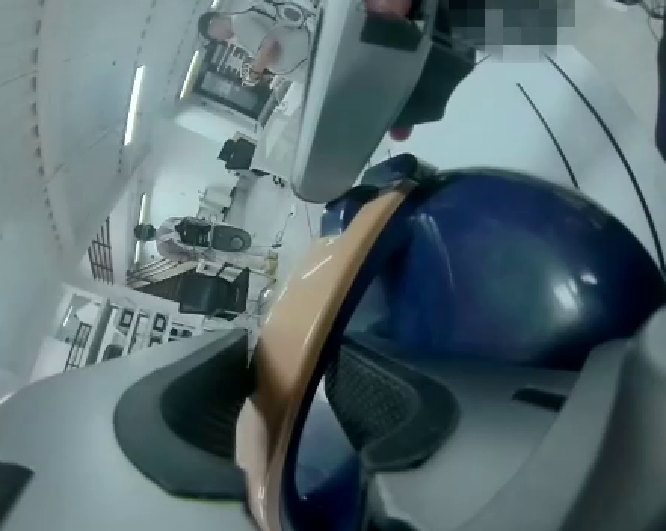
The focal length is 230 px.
Prompt: For this image, determine the depth of point 121,70. No need to be exact.
Response: The depth of point 121,70 is 1.5 m.

Prompt: Find the depth of point 189,186. No need to be exact.
Response: The photo places point 189,186 at a depth of 4.6 m.

Prompt: Farther one, point 89,169 or point 195,55?
Response: Given point 89,169 and point 195,55, the farther one from the lens is point 195,55.

Prompt: What's the depth to point 234,52? No need to be exact.
Response: Along the camera's viewing axis, point 234,52 is 3.7 m out.

Prompt: Identify whichever of point 189,138 and point 210,195 lies farther from the camera.
Response: Measured from the camera, the farther of point 189,138 and point 210,195 is point 210,195.

